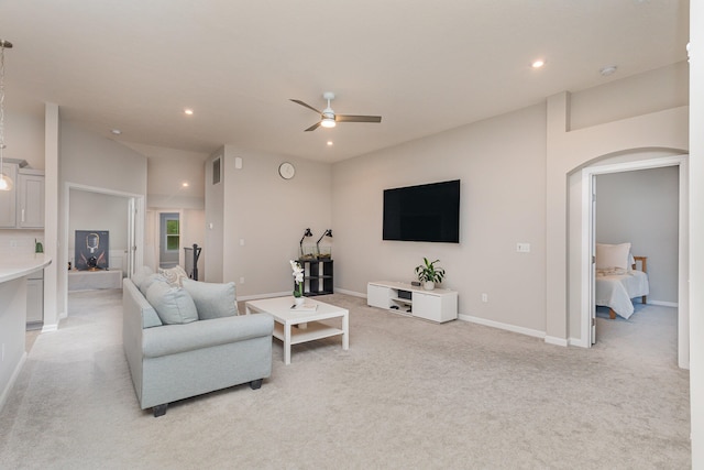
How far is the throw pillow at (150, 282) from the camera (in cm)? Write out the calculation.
Endpoints: (140, 290), (163, 275)
Actual span ≈ 24.5 cm
Span in pixels = sqrt((163 - 140)^2 + (290 - 275)^2) = 27 px
Focal length ≈ 340 px
Depth = focal length * actual span / span in pixels = 340 * 24.5 / 27 = 308.5 cm
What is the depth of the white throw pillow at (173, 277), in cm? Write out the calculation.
Endpoints: (159, 273), (186, 273)
Actual span ≈ 33.2 cm
Span in pixels = 186 - 159 = 27 px
Depth = focal length * actual span / span in pixels = 340 * 33.2 / 27 = 418.1 cm
